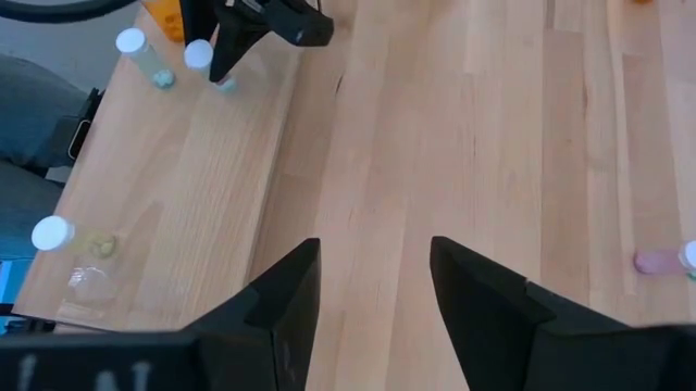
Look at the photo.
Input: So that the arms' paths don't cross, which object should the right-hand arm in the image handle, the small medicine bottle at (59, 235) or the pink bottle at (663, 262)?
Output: the pink bottle
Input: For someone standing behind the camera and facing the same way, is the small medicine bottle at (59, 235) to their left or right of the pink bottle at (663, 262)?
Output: left
